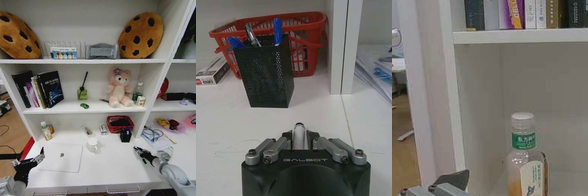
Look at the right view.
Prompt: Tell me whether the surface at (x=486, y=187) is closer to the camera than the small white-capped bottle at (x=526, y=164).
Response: no

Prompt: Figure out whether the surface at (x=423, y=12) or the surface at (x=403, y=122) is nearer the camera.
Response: surface at (x=423, y=12)

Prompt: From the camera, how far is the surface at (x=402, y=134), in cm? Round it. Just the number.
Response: 336

